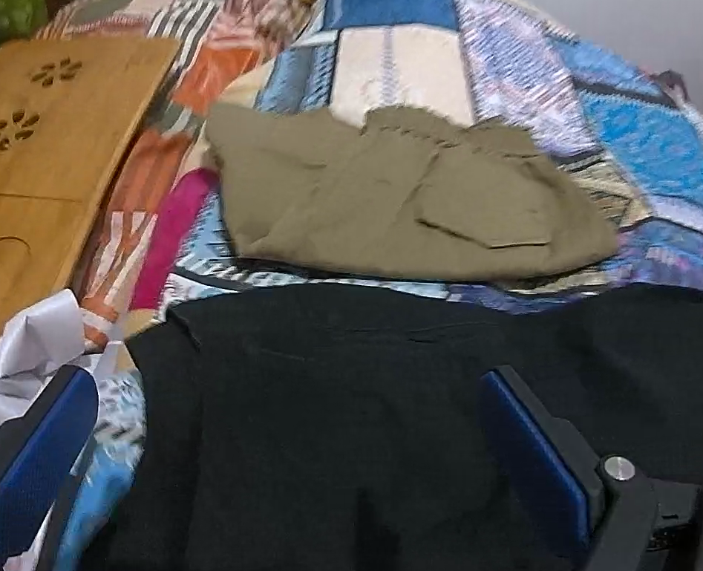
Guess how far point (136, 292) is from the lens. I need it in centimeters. 28.4 cm
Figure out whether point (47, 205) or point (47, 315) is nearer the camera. point (47, 315)
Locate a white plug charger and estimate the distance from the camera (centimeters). white plug charger not found
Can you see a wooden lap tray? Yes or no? yes
